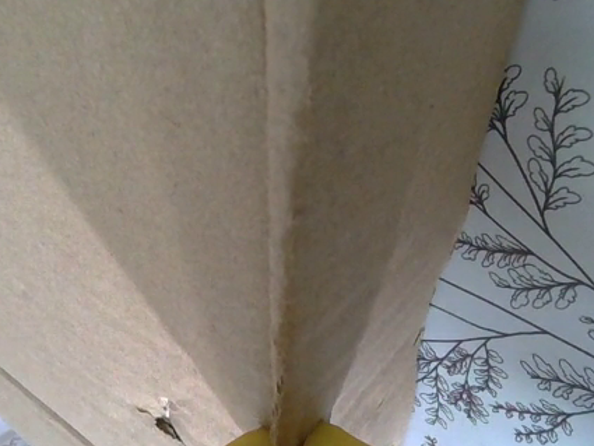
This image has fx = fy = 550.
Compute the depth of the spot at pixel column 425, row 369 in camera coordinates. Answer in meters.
0.130
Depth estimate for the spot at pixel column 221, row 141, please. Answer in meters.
0.062
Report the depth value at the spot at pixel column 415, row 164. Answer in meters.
0.078
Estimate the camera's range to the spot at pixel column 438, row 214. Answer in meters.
0.093
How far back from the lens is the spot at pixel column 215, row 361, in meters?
0.087
